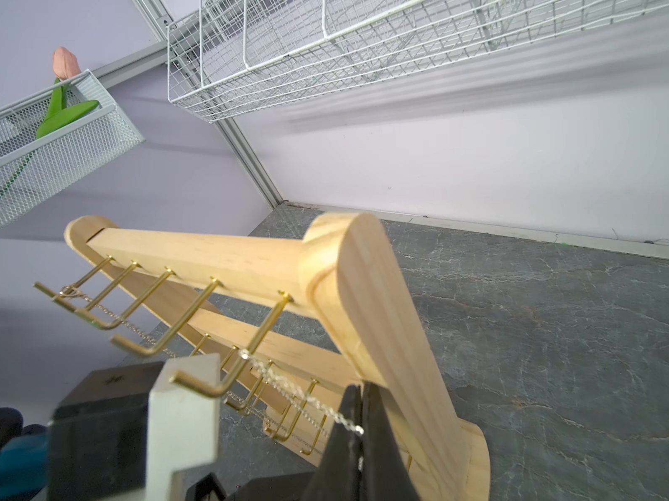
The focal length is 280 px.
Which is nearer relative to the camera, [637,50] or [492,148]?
[637,50]

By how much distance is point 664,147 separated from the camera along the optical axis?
0.24m

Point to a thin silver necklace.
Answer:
(298, 393)

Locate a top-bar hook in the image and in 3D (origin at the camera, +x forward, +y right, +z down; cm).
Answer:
(243, 355), at (8.7, -2.6, 2.9)

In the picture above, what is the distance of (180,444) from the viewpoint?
8.8 centimetres

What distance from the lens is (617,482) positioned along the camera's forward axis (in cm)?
19.9

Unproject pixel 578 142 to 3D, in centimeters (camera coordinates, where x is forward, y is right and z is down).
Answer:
(28.4, 26.8, -11.1)

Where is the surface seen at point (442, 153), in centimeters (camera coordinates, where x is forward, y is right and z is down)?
(39.7, 16.0, -13.3)

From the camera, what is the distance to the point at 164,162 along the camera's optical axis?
24.93 inches

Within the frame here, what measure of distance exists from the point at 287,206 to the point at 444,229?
1.411 feet

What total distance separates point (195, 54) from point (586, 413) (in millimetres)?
796

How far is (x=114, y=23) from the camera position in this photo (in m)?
0.54

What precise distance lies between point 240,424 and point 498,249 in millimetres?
411

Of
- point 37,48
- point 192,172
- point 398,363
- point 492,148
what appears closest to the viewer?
point 398,363

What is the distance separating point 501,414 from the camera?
259 mm

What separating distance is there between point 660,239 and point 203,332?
488 mm

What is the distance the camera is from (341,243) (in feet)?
0.22

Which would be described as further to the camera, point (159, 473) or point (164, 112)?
point (164, 112)

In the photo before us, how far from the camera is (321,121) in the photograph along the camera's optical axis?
0.52 meters
